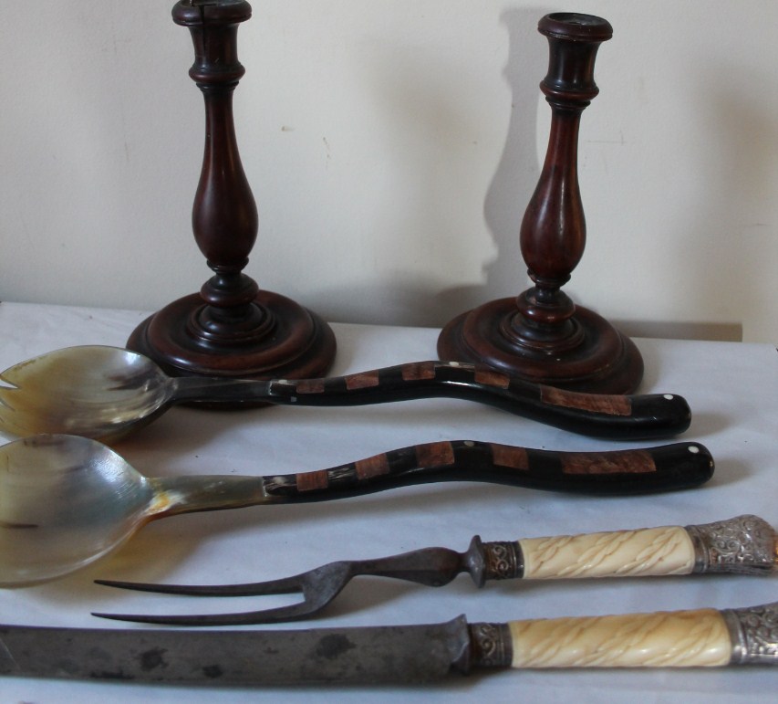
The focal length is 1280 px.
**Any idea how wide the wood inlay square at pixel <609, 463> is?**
0.9 cm

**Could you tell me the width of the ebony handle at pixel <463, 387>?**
1.6 cm

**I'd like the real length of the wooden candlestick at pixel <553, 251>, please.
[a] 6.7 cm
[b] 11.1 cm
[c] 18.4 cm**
c

